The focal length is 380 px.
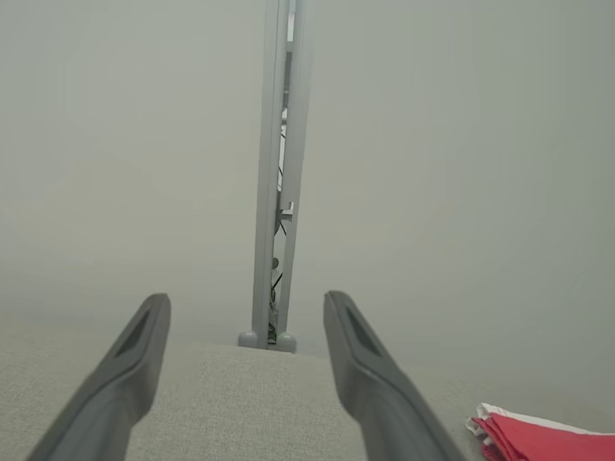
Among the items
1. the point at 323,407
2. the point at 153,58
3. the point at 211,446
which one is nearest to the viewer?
the point at 211,446

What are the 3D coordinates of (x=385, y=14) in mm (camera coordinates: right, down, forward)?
(114, -323, 602)

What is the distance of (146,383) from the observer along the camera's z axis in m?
0.076

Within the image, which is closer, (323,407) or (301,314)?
(323,407)

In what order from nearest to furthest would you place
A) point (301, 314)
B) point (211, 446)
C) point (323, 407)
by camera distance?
point (211, 446) → point (323, 407) → point (301, 314)

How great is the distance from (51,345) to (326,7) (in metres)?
0.605

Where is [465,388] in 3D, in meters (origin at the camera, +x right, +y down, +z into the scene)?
(0.161, 0.164, 0.423)

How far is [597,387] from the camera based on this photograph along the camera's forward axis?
75.1 centimetres

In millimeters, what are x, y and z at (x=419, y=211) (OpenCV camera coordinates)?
(181, -30, 676)

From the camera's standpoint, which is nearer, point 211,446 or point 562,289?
point 211,446

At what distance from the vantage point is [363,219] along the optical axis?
0.682 metres

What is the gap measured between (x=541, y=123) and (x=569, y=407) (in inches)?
16.30

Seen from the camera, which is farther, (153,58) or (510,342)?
(510,342)

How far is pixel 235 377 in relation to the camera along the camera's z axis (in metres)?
0.380

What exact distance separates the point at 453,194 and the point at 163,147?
48.8cm

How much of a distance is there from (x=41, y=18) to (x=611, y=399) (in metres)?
1.192

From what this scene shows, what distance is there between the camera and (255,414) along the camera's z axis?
0.323 metres

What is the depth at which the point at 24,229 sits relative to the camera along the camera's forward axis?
65.1 cm

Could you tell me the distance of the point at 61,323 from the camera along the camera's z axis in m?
0.701

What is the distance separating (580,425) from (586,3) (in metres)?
0.562

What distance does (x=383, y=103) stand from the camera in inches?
25.02

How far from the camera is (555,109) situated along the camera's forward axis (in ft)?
2.082

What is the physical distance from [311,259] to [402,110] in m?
0.285
